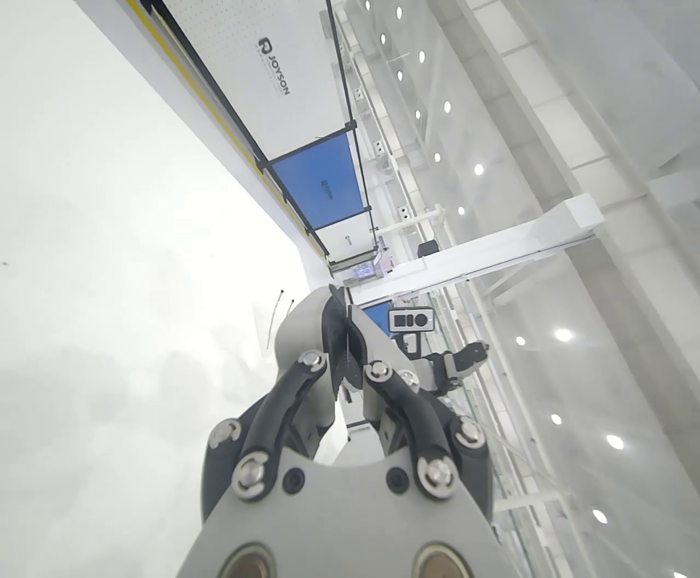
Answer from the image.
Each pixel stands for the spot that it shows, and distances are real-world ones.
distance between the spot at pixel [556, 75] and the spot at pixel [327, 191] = 2.85 m
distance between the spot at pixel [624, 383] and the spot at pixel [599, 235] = 1.62 m
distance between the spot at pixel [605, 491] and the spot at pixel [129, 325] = 5.14 m
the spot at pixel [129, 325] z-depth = 0.20 m
